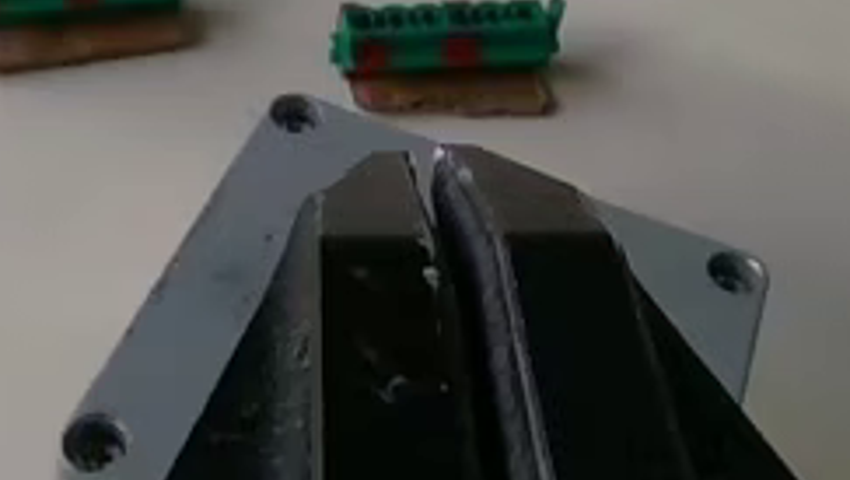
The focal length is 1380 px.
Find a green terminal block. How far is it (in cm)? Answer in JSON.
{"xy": [438, 33], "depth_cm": 28.5}
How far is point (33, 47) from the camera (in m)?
0.29
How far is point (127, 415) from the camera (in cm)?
17.0
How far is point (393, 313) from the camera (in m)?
0.07
